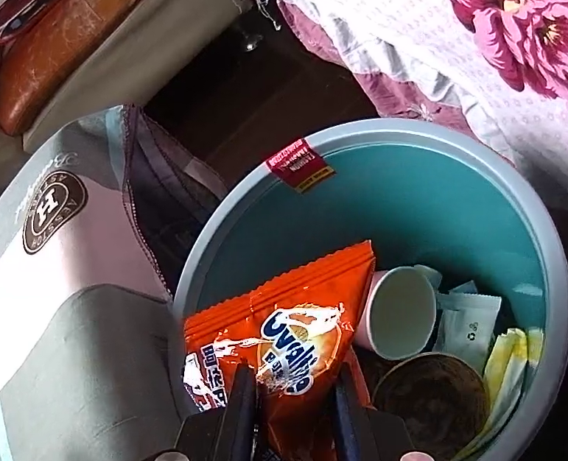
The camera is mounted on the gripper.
State how much farther from the camera the point at (214, 179) is than the teal waste bin at (547, 233). Answer "null" if you can't see it.
41.1 cm.
Give a pixel on the orange Ovaltine snack wrapper, and its distance along the optical axis in centimetres. Answer "null" if you can't see it.
(292, 351), 11.7 cm
Work out how far the point at (257, 183) is from the camera's viewpoint.
29.8 cm.
